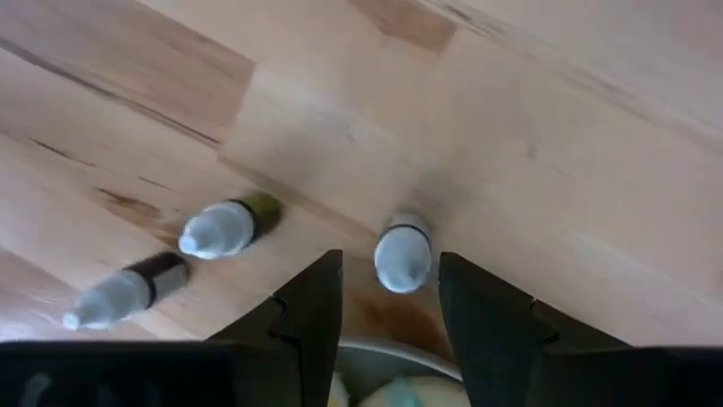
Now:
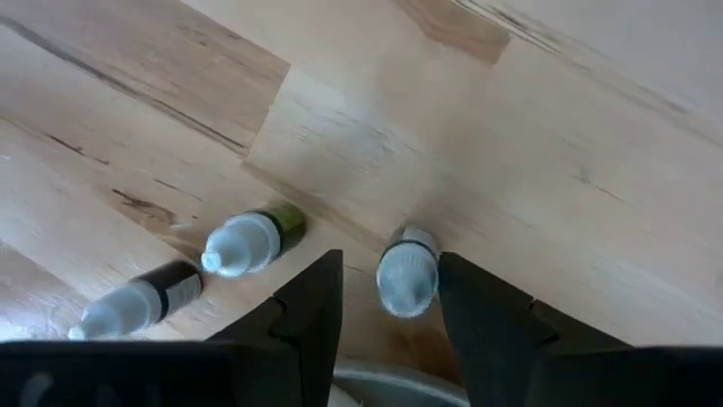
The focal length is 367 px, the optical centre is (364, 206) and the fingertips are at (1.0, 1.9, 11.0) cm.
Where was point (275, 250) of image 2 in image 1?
[248, 234]
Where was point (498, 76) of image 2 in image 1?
[450, 65]
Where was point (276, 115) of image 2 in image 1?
[247, 111]
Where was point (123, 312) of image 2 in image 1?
[114, 300]
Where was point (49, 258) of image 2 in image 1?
[41, 256]
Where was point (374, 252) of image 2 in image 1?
[343, 231]
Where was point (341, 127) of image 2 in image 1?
[308, 120]
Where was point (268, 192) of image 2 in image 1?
[242, 183]
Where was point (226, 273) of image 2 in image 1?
[203, 256]
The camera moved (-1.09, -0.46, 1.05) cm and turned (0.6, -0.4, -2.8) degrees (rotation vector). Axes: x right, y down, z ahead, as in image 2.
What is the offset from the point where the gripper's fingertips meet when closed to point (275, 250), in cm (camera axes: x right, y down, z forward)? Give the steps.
Match in image 1: (248, 234)
Lens distortion: small
Corrected for the turn = (248, 234) rotated by (-0.6, 0.4, 2.8) degrees = (249, 232)
Parallax in x = 249 - 275 = -26 px
Pixels from centre = 249 - 364 = -115 px
Depth = (focal length * move right - pixels from centre * move ahead) / parallax = (367 * (-1.09) - (-115) * 1.05) / (-26) = (-400.03 - (-120.75)) / (-26) = -279.28 / (-26) = 10.7 cm
Right of the camera = (x - centre x) * depth / focal length = (275 - 364) * 10.7 / 367 = -2.6 cm
Down from the camera = (y - centre y) * depth / focal length = (250 - 206) * 10.7 / 367 = 1.3 cm
Offset = (right, down, depth) - fingertips = (-2.6, 1.3, 10.7) - (1.0, 1.9, 11.0) = (-3.6, -0.6, -0.3) cm
Between the fingers? maybe
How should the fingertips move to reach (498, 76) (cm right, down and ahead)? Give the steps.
Match in image 1: (450, 65)
Lens distortion: small
Corrected for the turn = (450, 65) rotated by (-0.6, 0.4, 2.8) degrees = (459, 74)
Parallax in x = 459 - 498 = -39 px
Pixels from centre = 459 - 364 = 95 px
Depth = (focal length * move right - pixels from centre * move ahead) / parallax = (367 * (-1.09) - 95 * 1.05) / (-39) = (-400.03 - 99.75) / (-39) = -499.78 / (-39) = 12.8 cm
Right of the camera = (x - centre x) * depth / focal length = (498 - 364) * 12.8 / 367 = 4.7 cm
Down from the camera = (y - centre y) * depth / focal length = (76 - 206) * 12.8 / 367 = -4.5 cm
Offset = (right, down, depth) - fingertips = (4.7, -4.5, 12.8) - (1.0, 1.9, 11.0) = (3.7, -6.4, 1.8) cm
Between the fingers? no
